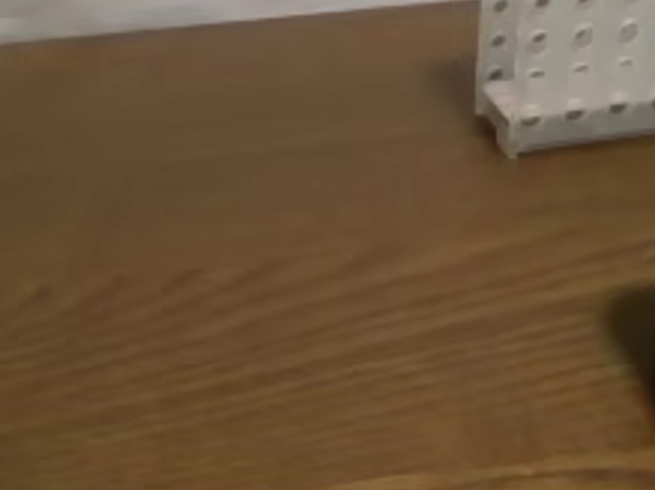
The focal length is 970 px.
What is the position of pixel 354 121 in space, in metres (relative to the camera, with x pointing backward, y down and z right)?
(-0.511, -0.066, 0.014)

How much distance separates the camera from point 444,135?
49.8cm

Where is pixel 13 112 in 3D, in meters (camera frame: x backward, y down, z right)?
(-0.526, -0.074, -0.176)

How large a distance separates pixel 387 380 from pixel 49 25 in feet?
1.206

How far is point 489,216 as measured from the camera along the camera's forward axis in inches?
17.37

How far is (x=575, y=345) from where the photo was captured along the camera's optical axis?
37.4cm

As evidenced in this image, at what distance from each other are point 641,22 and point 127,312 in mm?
271

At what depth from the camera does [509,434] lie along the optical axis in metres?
0.338

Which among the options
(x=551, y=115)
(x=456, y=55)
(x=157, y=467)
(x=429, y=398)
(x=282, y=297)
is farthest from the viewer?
(x=456, y=55)

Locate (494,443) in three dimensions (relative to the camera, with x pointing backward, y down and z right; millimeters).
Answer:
(-334, 65, 54)

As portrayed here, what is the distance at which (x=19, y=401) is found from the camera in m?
0.350

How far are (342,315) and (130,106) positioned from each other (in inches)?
8.26

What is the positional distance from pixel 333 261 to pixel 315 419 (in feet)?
0.297

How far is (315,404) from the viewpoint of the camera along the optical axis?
1.144 feet

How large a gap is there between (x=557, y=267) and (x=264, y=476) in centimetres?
15.9

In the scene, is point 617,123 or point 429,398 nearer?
point 429,398

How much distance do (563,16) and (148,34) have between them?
0.276 meters

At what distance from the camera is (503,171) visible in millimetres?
469

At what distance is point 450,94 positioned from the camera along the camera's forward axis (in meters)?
0.535

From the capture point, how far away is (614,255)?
1.364 feet

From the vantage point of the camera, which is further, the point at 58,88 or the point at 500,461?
the point at 58,88

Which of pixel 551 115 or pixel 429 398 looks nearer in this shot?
pixel 429 398

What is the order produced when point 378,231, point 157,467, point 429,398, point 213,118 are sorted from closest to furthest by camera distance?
1. point 157,467
2. point 429,398
3. point 378,231
4. point 213,118
